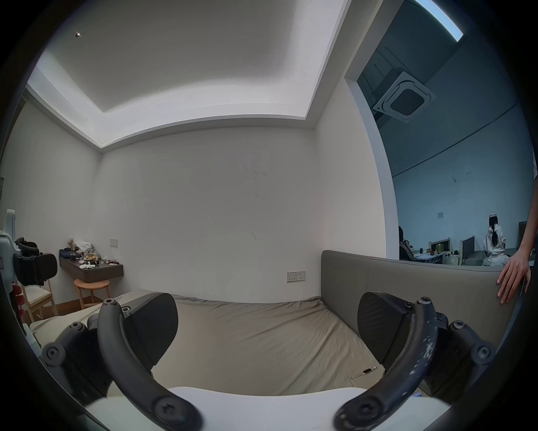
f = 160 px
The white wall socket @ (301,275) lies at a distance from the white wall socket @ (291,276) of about 9 cm.
